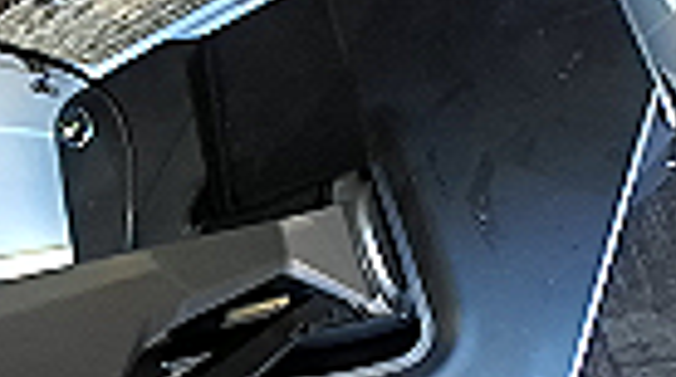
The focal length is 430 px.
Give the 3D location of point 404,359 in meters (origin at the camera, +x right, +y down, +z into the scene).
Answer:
(0.057, 0.147, 0.364)

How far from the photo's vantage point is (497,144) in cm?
37.7

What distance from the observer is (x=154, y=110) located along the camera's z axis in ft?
1.682

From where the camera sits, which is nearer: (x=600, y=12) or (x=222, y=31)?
(x=600, y=12)

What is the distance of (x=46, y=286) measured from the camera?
0.381ft

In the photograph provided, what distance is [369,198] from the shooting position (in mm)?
353

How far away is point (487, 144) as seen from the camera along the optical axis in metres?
0.380

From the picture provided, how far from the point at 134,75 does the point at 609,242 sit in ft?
1.761

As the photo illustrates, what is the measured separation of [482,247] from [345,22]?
259 millimetres

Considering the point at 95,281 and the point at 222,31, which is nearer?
the point at 95,281

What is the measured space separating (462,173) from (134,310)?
309 mm

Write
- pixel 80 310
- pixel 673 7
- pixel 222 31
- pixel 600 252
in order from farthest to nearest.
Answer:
pixel 222 31, pixel 673 7, pixel 600 252, pixel 80 310

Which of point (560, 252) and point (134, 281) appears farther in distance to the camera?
point (560, 252)

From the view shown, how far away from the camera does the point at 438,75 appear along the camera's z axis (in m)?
0.401

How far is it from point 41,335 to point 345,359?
0.333 meters

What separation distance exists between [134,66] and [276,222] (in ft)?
1.304

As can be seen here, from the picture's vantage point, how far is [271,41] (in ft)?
1.678

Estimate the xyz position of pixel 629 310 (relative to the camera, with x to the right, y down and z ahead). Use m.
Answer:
(0.404, 0.170, 0.600)

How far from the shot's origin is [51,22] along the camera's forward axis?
0.605m

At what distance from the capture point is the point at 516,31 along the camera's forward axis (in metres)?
0.381

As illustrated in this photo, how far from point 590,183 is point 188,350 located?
0.327 meters

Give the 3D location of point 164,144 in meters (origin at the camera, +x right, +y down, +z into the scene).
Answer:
(-0.207, -0.053, 0.503)

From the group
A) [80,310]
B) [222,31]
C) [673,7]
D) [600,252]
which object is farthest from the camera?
[222,31]
